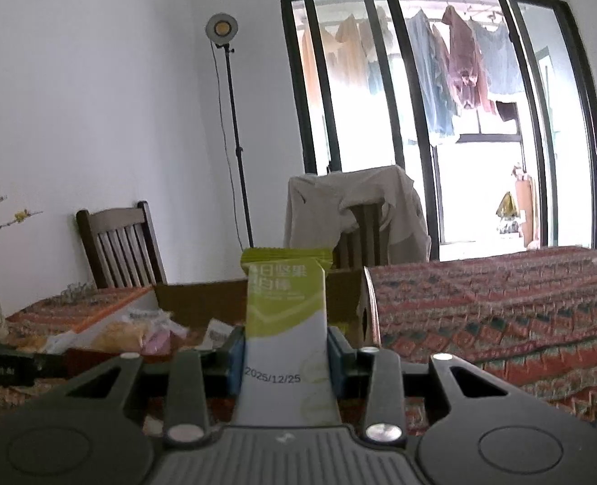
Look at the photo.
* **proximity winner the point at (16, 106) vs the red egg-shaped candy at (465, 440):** Not in this picture
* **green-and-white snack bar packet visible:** Yes
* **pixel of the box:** (194, 297)
